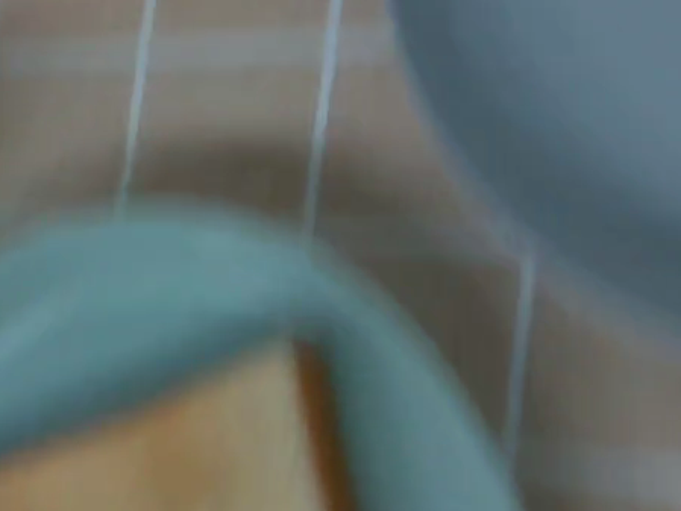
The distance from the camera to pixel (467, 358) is 28.0 centimetres.
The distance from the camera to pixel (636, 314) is 25.3 centimetres.
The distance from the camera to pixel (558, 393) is 27.1 centimetres.
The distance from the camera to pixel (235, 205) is 30.9 centimetres.
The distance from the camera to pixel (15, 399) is 31.8 centimetres.
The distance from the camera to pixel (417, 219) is 29.0 centimetres.
